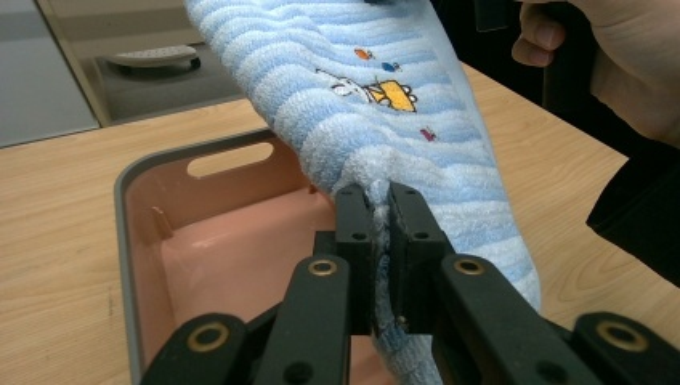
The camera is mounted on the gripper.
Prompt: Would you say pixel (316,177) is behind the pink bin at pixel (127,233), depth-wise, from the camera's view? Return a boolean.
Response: False

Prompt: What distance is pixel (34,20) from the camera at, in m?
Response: 1.029

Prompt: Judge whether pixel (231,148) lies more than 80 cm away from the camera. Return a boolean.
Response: False

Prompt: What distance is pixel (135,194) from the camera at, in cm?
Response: 29.2

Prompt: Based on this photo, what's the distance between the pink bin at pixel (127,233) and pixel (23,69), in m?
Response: 1.253

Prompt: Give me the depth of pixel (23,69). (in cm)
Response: 107.9

